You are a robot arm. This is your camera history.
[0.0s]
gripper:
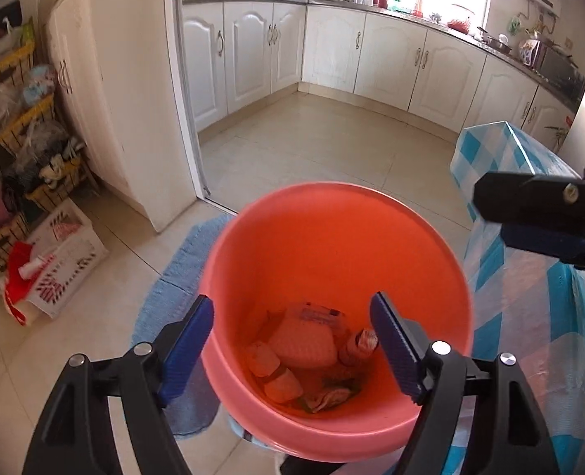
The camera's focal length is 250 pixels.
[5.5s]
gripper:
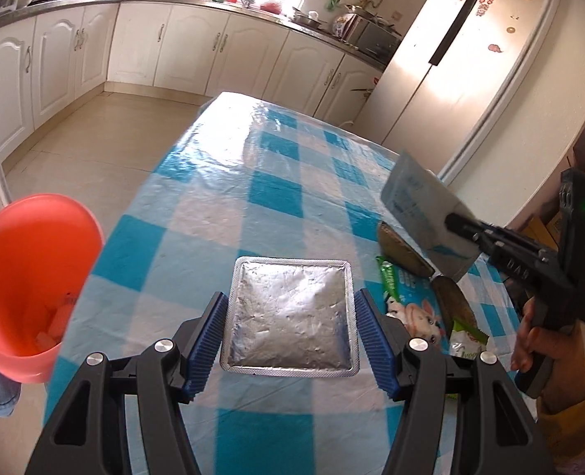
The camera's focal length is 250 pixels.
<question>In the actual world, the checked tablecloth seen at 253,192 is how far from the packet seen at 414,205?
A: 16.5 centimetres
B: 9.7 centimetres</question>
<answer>A</answer>
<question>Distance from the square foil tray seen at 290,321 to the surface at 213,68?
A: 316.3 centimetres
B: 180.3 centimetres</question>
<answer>B</answer>
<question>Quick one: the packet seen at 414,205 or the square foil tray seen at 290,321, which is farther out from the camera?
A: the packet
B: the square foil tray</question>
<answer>A</answer>
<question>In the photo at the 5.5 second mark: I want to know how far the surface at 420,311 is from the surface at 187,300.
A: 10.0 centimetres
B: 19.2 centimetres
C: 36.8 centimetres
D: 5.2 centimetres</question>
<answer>B</answer>
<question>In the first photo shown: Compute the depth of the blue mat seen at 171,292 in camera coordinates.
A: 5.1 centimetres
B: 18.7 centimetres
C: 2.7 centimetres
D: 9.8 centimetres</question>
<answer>B</answer>
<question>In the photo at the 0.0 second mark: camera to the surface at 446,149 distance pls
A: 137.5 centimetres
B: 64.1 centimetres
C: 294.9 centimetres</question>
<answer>A</answer>
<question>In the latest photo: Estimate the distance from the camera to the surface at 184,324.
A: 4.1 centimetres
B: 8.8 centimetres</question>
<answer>B</answer>
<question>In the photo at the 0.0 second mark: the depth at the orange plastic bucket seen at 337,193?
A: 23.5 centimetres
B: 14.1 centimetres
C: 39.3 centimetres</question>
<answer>A</answer>
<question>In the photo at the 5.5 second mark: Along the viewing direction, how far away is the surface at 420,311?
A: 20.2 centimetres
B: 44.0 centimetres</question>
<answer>A</answer>
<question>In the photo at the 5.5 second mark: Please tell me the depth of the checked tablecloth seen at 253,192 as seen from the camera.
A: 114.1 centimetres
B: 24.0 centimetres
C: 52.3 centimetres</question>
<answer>B</answer>
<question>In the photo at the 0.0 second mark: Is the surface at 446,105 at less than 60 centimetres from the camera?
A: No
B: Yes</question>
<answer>A</answer>
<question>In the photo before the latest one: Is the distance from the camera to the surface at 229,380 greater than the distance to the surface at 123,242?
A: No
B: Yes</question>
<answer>A</answer>
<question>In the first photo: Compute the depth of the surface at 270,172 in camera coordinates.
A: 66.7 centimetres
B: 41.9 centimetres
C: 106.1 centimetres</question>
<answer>C</answer>
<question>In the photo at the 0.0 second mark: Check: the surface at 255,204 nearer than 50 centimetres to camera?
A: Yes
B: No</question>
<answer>A</answer>
